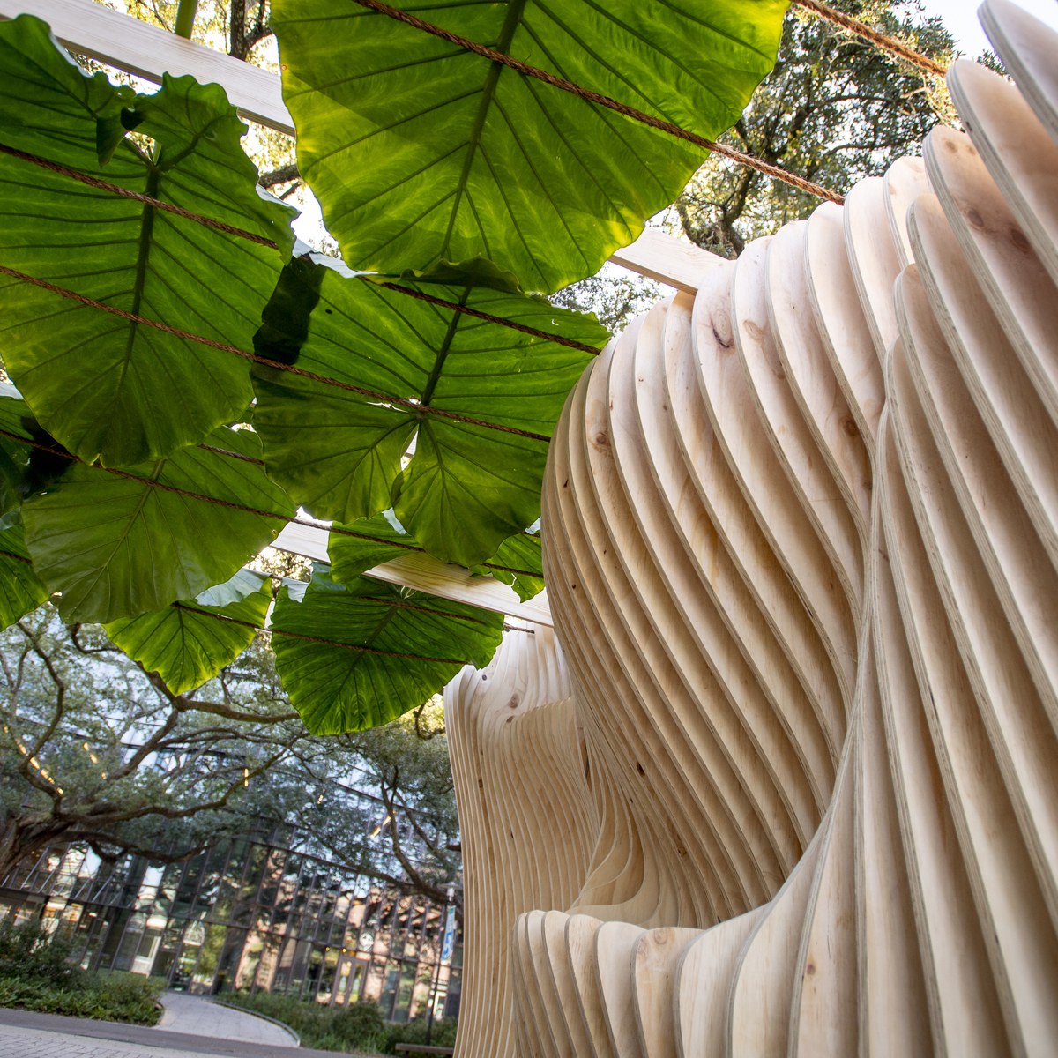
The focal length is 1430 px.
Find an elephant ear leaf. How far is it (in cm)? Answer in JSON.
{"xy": [414, 398], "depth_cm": 282.7}
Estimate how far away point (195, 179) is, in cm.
258.3
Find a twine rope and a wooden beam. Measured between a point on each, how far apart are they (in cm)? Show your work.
Twine rope: pixel (316, 638), depth ≈ 382.7 cm
Wooden beam: pixel (427, 577), depth ≈ 357.4 cm
Gap across the image ≈ 35.8 cm
Depth gap = 382.7 − 357.4 = 25.3 cm
Distance = √(gap across the image² + depth gap²) = √(35.8² + 25.3²) = 43.8 cm
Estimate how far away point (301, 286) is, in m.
2.64
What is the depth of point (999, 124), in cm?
183.2
